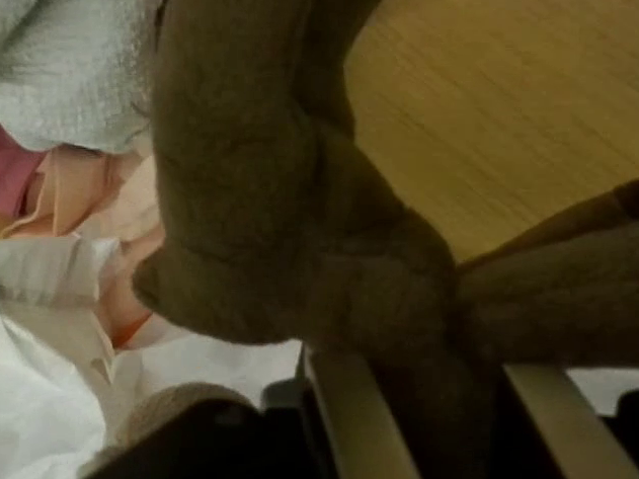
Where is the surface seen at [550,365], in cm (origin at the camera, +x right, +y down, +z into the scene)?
(3.6, 2.0, 12.3)

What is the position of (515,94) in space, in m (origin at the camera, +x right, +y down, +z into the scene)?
(0.073, -0.054, 0.293)

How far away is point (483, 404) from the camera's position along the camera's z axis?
13.0cm

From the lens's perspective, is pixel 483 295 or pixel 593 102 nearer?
pixel 483 295

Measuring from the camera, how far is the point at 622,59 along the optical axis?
0.909 feet

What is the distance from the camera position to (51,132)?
0.897 ft

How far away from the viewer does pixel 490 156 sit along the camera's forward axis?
29.9 centimetres

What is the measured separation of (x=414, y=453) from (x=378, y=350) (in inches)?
0.74

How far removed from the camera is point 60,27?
0.851ft

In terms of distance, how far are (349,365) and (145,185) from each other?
22.3cm

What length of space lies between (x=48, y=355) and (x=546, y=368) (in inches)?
8.19

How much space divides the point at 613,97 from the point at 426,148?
68mm

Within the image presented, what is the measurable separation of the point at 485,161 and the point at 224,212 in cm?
19.9

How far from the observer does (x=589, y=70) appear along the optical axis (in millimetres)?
282

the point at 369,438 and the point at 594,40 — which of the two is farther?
the point at 594,40

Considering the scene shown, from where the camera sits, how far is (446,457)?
12.6 centimetres

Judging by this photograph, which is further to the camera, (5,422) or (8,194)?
(8,194)

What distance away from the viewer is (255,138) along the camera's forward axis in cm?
11.6

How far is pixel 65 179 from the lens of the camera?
32.5cm

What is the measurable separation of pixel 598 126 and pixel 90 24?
186 millimetres

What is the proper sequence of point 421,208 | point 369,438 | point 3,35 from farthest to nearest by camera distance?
1. point 421,208
2. point 3,35
3. point 369,438

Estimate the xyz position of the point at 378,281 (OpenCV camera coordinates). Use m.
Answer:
(0.009, 0.007, 0.122)

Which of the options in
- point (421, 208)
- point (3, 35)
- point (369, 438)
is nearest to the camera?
point (369, 438)
